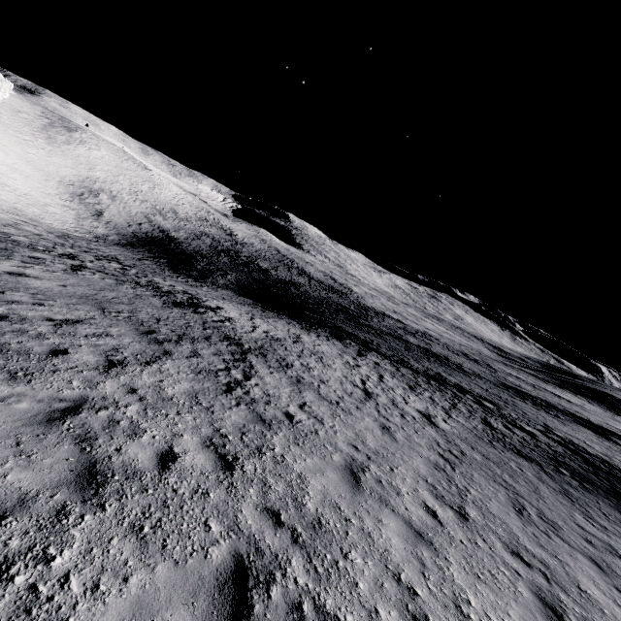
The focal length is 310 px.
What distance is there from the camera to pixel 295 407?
9719mm

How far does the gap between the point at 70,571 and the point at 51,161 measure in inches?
3699

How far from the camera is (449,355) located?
156 ft

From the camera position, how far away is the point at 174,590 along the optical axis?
10.9ft

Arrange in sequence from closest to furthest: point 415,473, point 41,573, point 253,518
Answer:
point 41,573 < point 253,518 < point 415,473

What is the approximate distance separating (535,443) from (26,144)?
324 feet

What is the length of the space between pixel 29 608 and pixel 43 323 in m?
7.62

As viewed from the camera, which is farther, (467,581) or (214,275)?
(214,275)

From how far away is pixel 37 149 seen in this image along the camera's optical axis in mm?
68375

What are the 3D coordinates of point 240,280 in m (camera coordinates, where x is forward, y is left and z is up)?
(58.97, 13.36, 5.62)

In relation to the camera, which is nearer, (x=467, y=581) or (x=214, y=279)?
(x=467, y=581)

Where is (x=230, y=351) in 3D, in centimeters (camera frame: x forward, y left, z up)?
(1278, 330, -170)

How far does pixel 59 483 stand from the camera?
396 centimetres

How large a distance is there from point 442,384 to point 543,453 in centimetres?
959

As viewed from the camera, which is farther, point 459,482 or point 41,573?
point 459,482

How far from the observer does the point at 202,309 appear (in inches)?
817

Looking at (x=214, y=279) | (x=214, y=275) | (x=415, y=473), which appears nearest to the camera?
(x=415, y=473)

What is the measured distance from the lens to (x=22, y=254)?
50.5ft

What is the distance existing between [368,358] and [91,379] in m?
21.1

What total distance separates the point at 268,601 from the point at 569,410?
140 feet

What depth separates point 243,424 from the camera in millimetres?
7344

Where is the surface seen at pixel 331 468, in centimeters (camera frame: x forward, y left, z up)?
(705, -47, -358)

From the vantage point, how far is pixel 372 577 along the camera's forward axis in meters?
4.57
